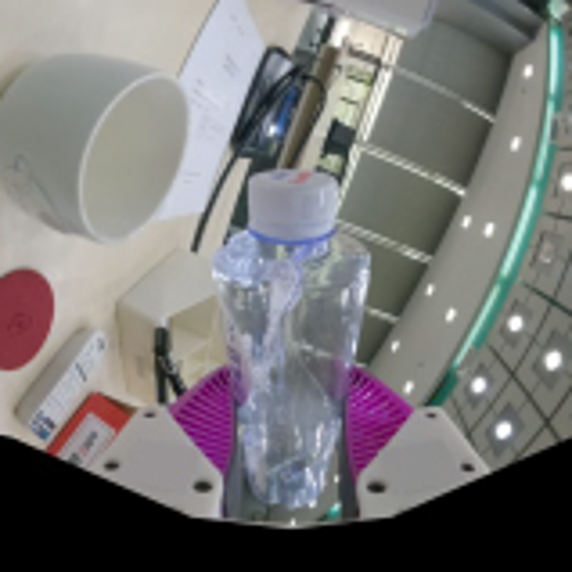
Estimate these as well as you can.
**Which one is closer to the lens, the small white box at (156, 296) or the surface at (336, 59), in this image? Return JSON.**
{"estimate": "small white box at (156, 296)"}

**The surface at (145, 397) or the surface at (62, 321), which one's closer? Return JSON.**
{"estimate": "surface at (62, 321)"}

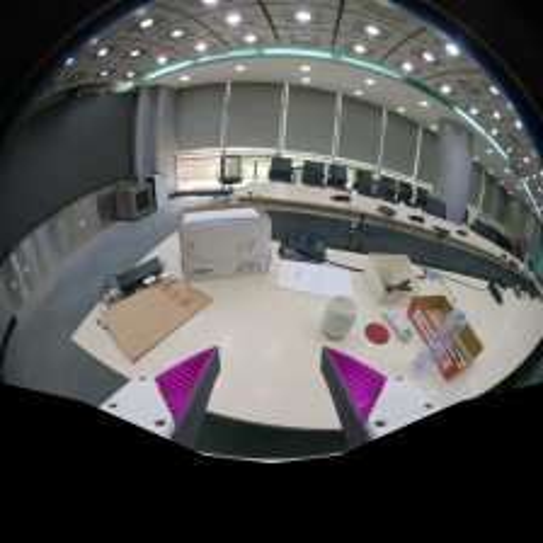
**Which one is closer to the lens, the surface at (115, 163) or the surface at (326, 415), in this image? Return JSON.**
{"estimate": "surface at (326, 415)"}

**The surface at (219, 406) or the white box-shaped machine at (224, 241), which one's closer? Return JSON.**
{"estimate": "surface at (219, 406)"}

